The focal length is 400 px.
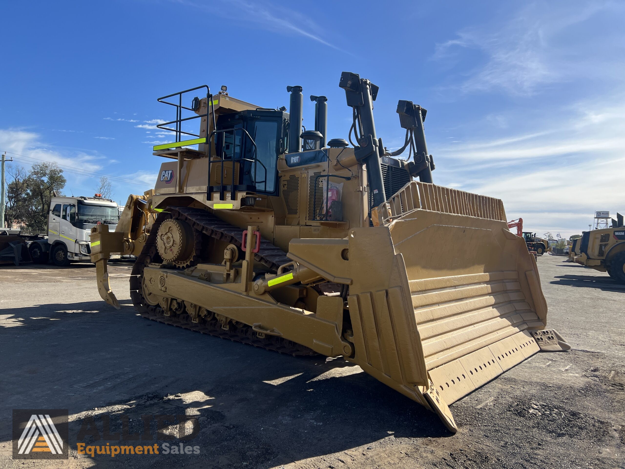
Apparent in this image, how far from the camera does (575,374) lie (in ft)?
15.9

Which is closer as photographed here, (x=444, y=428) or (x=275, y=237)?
(x=444, y=428)

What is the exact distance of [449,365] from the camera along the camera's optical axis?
367cm

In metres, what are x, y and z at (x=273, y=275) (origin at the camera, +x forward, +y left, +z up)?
(4.83, 0.46, -0.49)

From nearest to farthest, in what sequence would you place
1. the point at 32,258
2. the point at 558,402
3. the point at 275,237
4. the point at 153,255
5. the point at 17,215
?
the point at 558,402
the point at 275,237
the point at 153,255
the point at 32,258
the point at 17,215

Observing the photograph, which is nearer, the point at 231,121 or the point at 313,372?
the point at 313,372

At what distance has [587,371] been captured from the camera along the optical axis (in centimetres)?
495

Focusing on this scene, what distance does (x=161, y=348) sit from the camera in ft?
18.1

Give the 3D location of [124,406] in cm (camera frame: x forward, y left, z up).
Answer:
(363, 169, -154)

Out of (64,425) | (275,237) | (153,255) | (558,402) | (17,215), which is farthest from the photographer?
(17,215)

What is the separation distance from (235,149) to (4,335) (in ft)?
14.3

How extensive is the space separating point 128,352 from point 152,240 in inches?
98.9

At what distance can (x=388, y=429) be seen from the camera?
10.9ft

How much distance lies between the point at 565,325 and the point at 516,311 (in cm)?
340

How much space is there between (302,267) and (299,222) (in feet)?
6.50

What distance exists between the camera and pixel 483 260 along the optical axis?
16.8 ft

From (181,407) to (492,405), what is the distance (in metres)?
2.91

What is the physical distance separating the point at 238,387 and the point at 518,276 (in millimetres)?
4094

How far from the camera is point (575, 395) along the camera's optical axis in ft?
13.6

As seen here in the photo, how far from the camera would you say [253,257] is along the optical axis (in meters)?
5.24

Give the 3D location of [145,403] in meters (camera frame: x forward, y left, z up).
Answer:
(3.71, 1.53, -1.55)

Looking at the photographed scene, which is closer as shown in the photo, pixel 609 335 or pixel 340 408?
pixel 340 408

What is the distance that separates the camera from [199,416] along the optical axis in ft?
11.5
